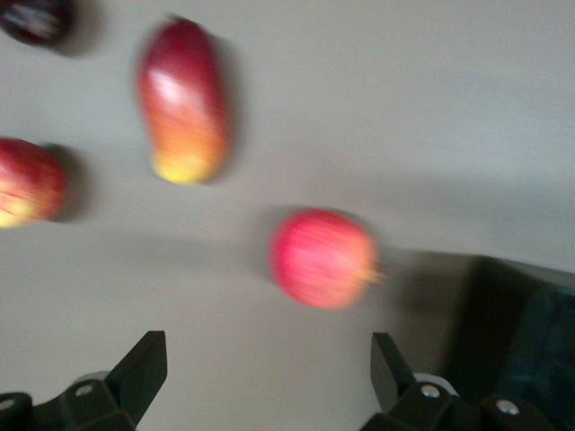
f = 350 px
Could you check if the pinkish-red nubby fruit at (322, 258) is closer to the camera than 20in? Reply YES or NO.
YES

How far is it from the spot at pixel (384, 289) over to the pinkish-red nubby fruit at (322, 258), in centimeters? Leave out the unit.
10.4

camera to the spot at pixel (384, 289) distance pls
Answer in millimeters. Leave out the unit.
320

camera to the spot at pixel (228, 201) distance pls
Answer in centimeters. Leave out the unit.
31.5

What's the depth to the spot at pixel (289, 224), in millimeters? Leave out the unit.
261

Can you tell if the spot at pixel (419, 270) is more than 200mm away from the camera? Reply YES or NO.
YES

